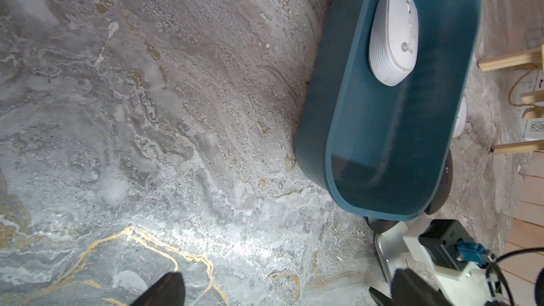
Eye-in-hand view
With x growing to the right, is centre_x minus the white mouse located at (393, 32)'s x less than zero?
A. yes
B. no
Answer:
A
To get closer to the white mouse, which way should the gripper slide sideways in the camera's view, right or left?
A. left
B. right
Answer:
B
